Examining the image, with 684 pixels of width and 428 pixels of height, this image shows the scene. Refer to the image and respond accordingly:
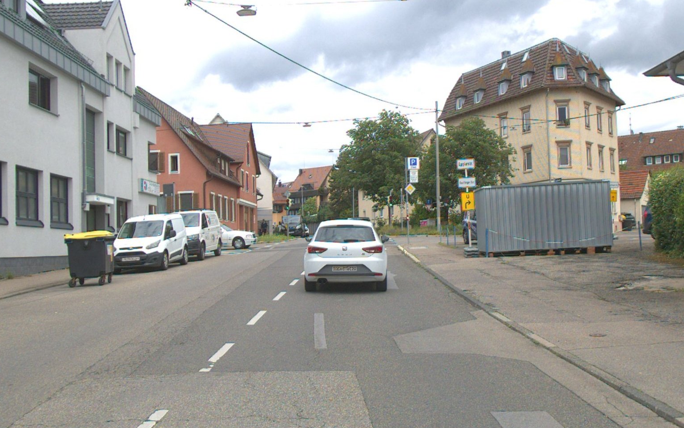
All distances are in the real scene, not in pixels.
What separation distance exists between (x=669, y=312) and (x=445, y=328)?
378 centimetres

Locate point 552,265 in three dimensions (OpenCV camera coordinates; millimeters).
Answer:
(5778, 1339, 19759)

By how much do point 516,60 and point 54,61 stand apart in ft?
165

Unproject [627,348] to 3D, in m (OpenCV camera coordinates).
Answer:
(3.27, 1.46, 8.23)

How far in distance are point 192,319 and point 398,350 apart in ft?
13.7

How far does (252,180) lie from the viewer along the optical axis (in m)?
63.4

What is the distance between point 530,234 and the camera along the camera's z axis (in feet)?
76.4

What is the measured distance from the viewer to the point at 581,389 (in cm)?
652

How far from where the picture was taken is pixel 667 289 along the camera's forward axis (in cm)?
1361

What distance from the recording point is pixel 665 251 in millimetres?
21877

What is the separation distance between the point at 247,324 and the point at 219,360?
2.75 meters

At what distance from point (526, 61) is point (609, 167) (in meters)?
12.0

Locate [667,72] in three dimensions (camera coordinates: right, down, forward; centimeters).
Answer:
(623, -257, 1373)

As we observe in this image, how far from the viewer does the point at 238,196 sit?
58.0 meters

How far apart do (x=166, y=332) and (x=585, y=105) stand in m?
57.2

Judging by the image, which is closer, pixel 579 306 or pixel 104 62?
pixel 579 306

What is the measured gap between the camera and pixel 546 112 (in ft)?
198

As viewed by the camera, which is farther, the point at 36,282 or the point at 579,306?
the point at 36,282

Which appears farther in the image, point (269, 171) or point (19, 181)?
point (269, 171)

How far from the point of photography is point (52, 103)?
2529cm

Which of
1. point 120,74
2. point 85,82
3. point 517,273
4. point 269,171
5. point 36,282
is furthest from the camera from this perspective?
point 269,171

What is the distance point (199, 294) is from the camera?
15044 mm

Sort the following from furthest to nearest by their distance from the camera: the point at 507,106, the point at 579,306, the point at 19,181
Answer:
the point at 507,106
the point at 19,181
the point at 579,306
